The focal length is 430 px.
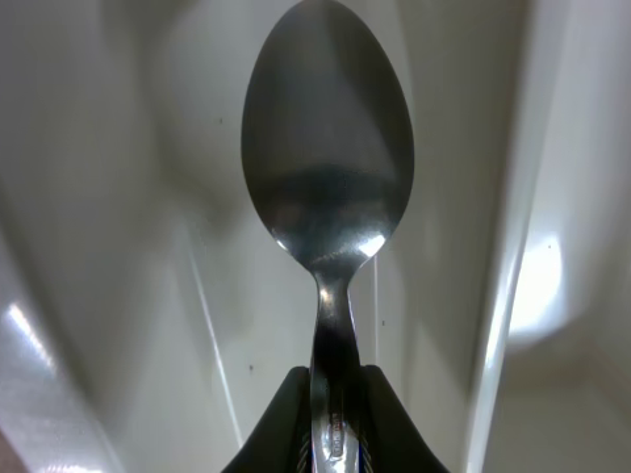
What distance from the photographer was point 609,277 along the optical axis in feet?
0.43

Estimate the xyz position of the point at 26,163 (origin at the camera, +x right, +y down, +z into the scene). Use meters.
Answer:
(-0.068, -0.017, 0.105)

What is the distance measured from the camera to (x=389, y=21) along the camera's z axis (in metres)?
0.09

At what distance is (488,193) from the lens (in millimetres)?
117

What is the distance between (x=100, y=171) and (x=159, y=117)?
0.068ft

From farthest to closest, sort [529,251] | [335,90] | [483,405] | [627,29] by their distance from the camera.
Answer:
1. [483,405]
2. [529,251]
3. [627,29]
4. [335,90]

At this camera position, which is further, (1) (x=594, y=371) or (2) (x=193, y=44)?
(1) (x=594, y=371)

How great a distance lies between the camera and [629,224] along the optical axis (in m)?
0.12

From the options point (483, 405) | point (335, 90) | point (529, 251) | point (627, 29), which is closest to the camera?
point (335, 90)

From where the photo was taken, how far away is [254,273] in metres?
0.12

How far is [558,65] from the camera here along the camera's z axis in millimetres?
101

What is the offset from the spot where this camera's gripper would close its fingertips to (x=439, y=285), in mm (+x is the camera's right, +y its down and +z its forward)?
(34, -19, 35)

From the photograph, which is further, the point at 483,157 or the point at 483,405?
the point at 483,405

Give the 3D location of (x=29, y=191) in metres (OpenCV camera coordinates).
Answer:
(-0.070, -0.011, 0.108)

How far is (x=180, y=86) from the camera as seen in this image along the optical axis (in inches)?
3.83

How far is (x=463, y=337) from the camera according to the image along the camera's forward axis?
142 millimetres

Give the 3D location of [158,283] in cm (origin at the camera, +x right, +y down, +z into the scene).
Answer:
(-4.4, 1.3, 12.3)

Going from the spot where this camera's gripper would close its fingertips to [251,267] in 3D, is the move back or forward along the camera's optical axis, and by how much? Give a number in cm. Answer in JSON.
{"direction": "forward", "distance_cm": 2.8}

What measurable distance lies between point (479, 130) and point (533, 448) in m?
0.11

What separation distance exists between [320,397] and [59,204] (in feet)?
0.26

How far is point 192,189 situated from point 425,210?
0.06 meters

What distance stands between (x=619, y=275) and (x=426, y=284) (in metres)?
0.06

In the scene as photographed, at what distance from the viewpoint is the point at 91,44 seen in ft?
0.30

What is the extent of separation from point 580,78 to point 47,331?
0.538 ft

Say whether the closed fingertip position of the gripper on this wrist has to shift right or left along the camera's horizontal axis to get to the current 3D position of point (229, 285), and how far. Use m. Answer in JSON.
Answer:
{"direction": "left", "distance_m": 0.029}

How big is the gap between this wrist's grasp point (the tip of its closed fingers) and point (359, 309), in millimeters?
40

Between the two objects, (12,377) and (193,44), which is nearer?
(193,44)
